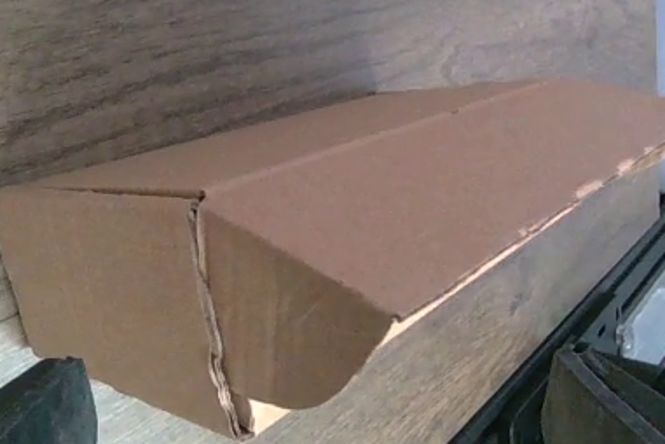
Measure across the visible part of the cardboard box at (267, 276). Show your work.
Actual span ≈ 15.7 cm
Endpoints: (28, 338), (591, 193)
Span in the image = sqrt((591 - 28)^2 + (338 - 193)^2) = 581 px
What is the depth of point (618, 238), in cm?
59.1
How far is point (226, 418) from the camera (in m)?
0.141
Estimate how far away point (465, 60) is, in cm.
38.2
